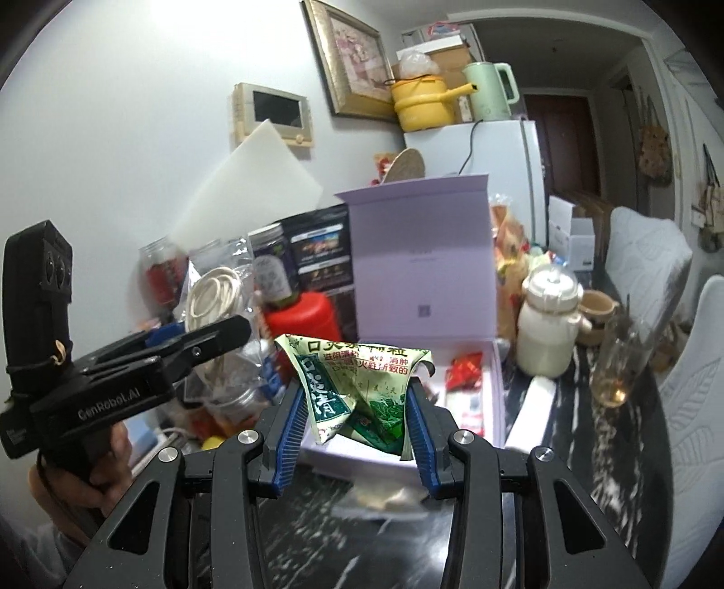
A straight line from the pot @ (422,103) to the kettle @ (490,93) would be 10.2 inches long.
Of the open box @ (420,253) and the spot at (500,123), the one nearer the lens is the open box @ (420,253).
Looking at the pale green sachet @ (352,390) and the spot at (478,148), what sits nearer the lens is the pale green sachet @ (352,390).
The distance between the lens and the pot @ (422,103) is 30.5 inches.
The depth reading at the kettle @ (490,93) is 26.6 inches.
